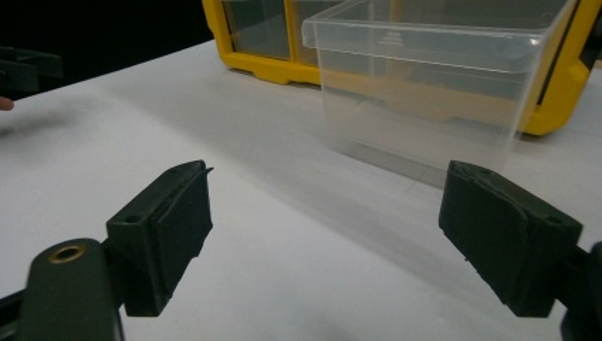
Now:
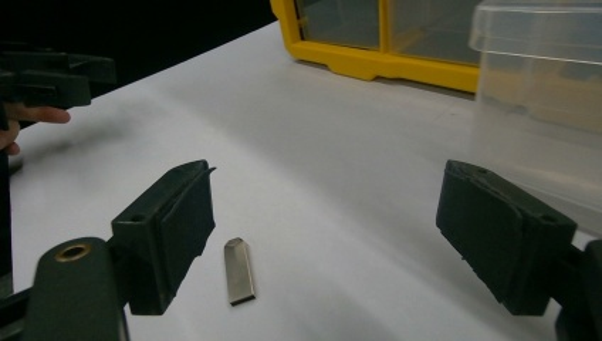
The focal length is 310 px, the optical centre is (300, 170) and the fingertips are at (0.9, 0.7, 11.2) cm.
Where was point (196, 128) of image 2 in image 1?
[137, 119]
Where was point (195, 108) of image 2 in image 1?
[136, 104]
